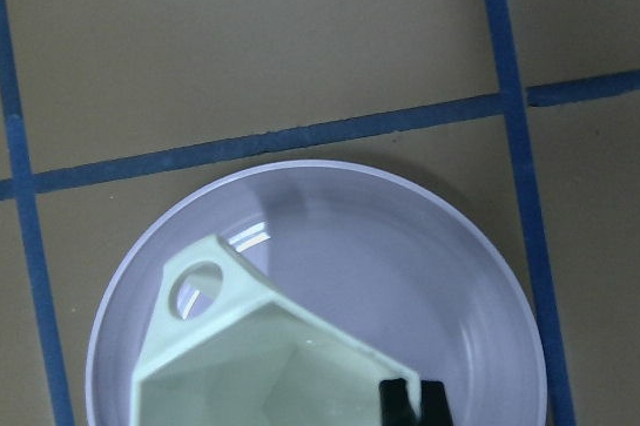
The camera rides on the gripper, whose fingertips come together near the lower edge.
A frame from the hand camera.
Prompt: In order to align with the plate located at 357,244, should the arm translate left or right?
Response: Left.

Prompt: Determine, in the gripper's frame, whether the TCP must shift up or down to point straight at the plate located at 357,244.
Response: Up.

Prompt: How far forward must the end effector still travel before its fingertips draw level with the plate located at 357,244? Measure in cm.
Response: ~9.6 centimetres.

